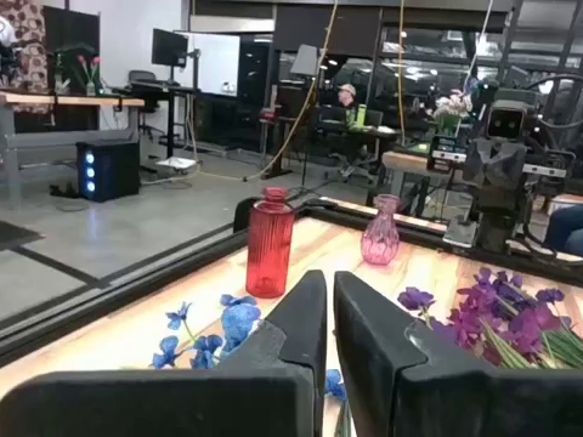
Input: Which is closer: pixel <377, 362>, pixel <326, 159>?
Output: pixel <377, 362>
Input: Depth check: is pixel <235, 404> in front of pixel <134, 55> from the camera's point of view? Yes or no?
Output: yes
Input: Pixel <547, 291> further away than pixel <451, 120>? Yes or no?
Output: no
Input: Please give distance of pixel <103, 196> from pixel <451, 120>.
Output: approximately 2.75 metres
